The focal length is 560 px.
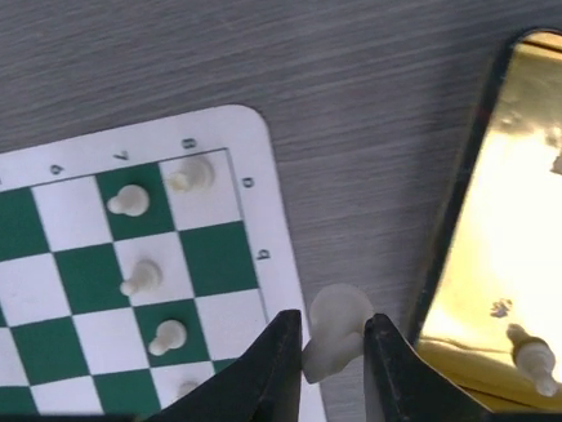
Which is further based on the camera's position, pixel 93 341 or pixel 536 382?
pixel 93 341

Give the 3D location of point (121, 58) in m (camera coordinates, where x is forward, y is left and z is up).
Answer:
(0.290, 0.077, 0.074)

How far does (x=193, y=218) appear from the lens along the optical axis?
0.30 metres

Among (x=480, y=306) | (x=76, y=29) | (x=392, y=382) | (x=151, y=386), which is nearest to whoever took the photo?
(x=392, y=382)

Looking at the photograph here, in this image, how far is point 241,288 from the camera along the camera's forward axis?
0.30 metres

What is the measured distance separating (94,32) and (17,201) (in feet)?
0.33

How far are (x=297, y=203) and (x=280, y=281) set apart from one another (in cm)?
4.3

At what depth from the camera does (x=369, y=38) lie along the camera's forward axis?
262mm

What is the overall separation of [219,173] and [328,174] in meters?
0.06

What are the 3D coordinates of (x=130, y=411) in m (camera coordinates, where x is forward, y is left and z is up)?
(0.326, 0.086, -0.116)

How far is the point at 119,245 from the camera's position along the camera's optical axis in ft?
1.01

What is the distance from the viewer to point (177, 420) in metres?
0.07

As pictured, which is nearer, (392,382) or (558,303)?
(392,382)

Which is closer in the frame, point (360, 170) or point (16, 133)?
point (360, 170)

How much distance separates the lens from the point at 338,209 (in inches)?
11.00

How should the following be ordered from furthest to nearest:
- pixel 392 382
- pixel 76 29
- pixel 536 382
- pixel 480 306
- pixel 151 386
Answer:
1. pixel 151 386
2. pixel 76 29
3. pixel 480 306
4. pixel 536 382
5. pixel 392 382

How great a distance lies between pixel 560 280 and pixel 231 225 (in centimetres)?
16.7

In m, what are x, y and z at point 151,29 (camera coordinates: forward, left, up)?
(0.284, 0.061, 0.087)

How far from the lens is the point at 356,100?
268mm

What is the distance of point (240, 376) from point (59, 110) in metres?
0.25

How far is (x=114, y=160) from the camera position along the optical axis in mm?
300

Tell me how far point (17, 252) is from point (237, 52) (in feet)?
0.54

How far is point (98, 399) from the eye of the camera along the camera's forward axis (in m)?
0.33
